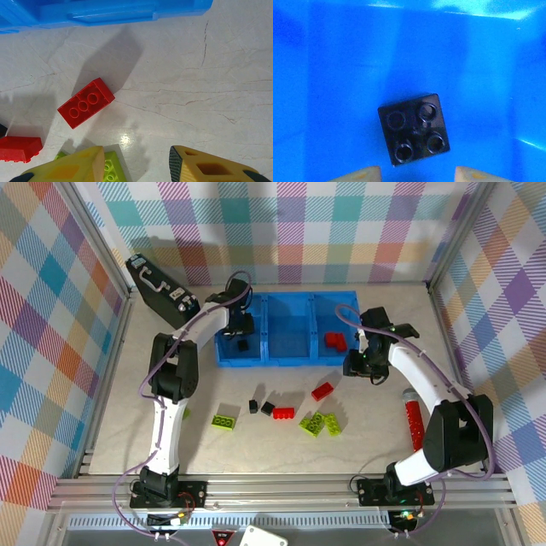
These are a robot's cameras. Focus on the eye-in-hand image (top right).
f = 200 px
* **the black lego at <414, 129> depth (from camera):** 10cm
